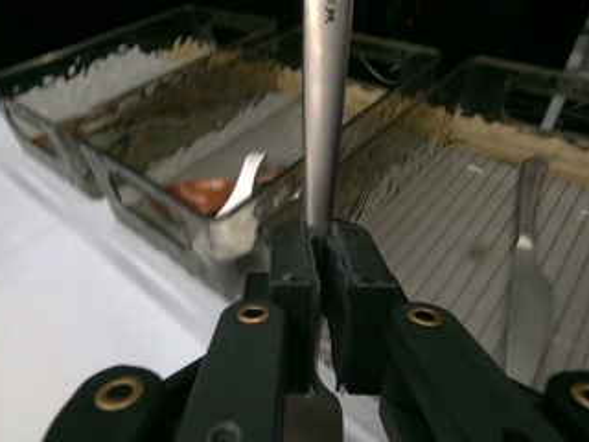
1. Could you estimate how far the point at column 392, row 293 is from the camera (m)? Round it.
0.08 m
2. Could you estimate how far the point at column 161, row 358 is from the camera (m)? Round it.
0.23 m
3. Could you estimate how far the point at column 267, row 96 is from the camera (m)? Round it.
0.43 m
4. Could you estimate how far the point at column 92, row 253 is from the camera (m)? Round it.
0.29 m
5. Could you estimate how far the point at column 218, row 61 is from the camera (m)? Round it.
0.37 m
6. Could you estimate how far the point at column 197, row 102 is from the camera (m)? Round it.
0.37 m
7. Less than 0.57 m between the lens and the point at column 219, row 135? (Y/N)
Y
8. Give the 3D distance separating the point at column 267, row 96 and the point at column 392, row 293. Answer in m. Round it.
0.38 m
